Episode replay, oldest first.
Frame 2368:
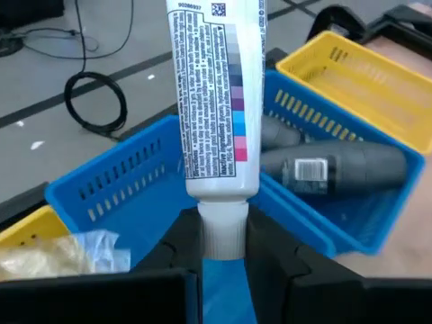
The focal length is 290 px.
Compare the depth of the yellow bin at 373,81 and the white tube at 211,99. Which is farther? yellow bin
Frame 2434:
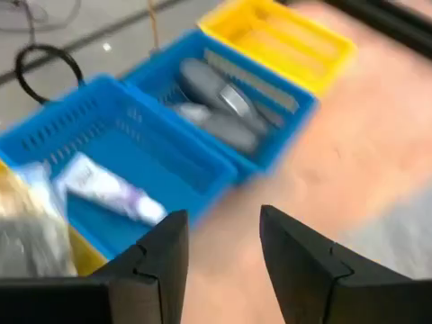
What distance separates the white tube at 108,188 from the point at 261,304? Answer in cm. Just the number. 15.4
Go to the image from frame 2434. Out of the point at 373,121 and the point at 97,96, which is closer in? point at 97,96
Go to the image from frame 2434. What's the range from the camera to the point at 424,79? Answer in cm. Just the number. 42.8
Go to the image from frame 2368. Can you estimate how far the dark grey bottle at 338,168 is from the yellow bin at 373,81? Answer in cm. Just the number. 18.0
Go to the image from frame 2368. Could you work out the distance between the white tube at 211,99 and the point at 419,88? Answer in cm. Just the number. 31.2
